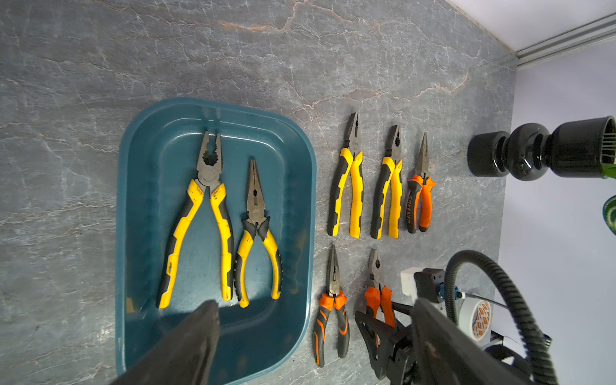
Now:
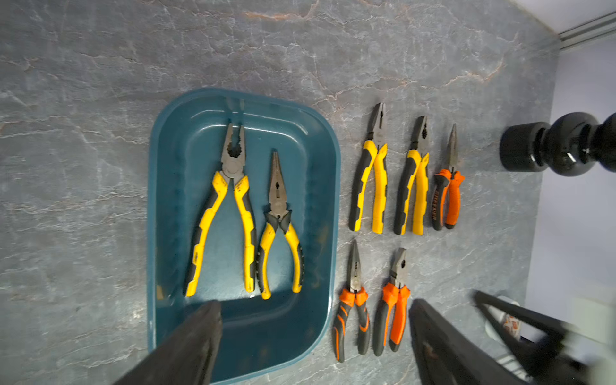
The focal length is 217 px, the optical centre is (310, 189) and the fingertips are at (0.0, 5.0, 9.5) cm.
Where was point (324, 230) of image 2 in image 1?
[302, 236]
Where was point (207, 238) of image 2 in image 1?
[182, 247]
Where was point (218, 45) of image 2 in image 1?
[193, 54]
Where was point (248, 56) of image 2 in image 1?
[225, 65]
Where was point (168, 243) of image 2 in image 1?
[140, 254]
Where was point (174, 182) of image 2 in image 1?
[147, 190]
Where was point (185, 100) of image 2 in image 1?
[159, 107]
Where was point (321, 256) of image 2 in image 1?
[299, 262]
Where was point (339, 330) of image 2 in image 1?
[319, 335]
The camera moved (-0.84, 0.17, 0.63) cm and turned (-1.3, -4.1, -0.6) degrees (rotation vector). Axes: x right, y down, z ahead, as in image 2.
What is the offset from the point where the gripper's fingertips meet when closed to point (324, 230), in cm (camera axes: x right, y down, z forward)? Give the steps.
Match in image 1: (302, 236)
Lens distortion: small
With the camera's turn undone = (302, 236) rotated by (1.3, 4.1, 0.6) degrees = (317, 231)
Disparity in x = 317 - 324 = -7 px, too small to triangulate
Depth by eye: about 24.4 cm
Right of the camera: about 1.6 cm
Down from the camera: about 4.3 cm
From the fingertips = (right, down, depth) - fingertips = (1.6, 4.3, 24.4) - (0.0, 5.0, 9.5) = (1.6, -0.7, 14.9) cm
Between the fingers? no
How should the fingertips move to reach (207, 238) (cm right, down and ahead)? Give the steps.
Match in image 1: (182, 247)
Lens distortion: small
With the camera's turn undone = (182, 247) rotated by (1.3, 4.1, 0.6) degrees = (202, 238)
Disparity in x = 202 - 207 = -5 px, too small to triangulate
Depth by eye: about 24.0 cm
Right of the camera: about -11.5 cm
Down from the camera: about 5.1 cm
From the fingertips = (right, down, depth) - fingertips = (-11.5, 5.1, 24.0) - (0.0, 5.0, 9.5) = (-11.5, 0.1, 14.5) cm
Between the fingers? no
